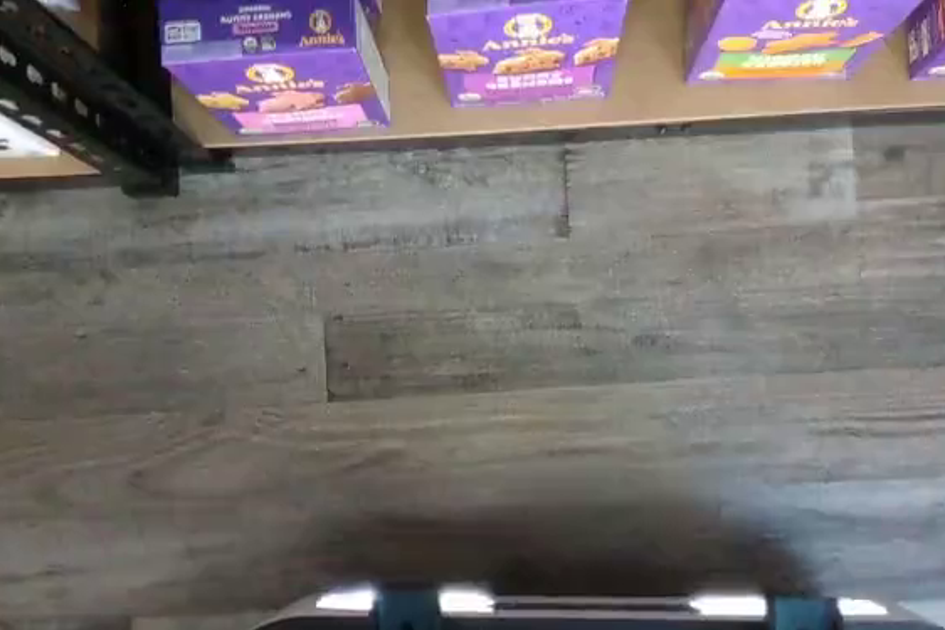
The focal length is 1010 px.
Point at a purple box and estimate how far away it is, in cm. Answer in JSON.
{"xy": [508, 47], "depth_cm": 76.0}
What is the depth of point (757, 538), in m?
0.937
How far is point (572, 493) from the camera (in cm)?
95.0
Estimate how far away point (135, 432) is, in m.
0.984
